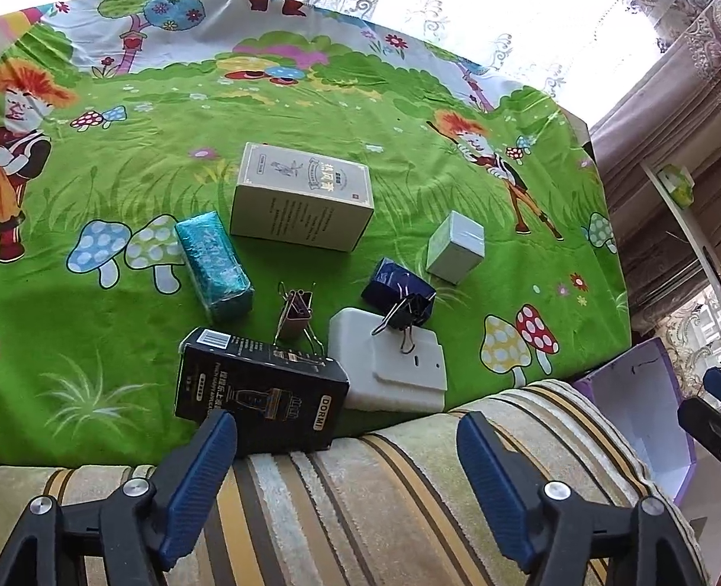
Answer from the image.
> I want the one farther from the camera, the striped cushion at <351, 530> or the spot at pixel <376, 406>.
The spot at pixel <376, 406>
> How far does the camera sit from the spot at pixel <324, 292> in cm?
26.1 cm
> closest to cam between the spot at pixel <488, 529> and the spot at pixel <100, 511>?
The spot at pixel <100, 511>
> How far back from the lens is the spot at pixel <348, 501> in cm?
14.2 cm
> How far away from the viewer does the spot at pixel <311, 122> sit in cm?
37.3 cm
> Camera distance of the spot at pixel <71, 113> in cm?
26.1 cm
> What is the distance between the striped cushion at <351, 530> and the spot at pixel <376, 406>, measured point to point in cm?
9.0 cm
